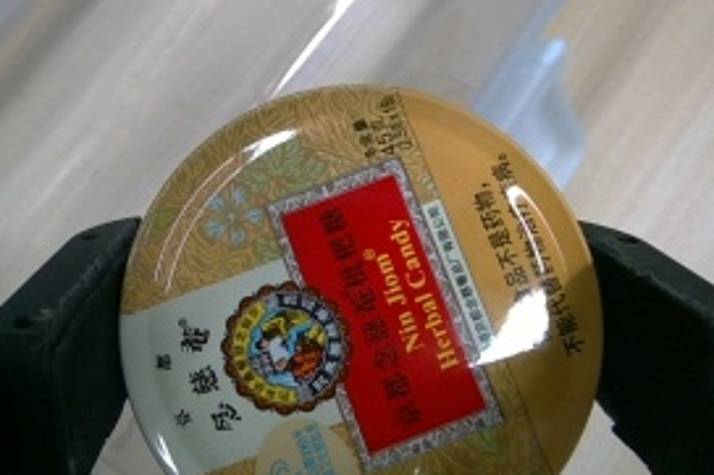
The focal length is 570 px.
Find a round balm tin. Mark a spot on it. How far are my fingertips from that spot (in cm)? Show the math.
Where the fingertips would meet: pixel (348, 256), depth ~ 11.4 cm
Round balm tin: pixel (363, 305), depth ~ 7.8 cm
Forward = object depth - fingertip depth = 7.8 - 11.4 = -3.6 cm
Right of the fingertips ~ -0.1 cm
Down from the fingertips ~ 0.4 cm
Total distance = sqrt(forward**2 + right**2 + down**2) = sqrt((-3.6)**2 + (-0.1)**2 + 0.4**2) = 3.6 cm
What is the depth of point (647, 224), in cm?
23.5
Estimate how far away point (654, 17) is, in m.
0.256
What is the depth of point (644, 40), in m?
0.253
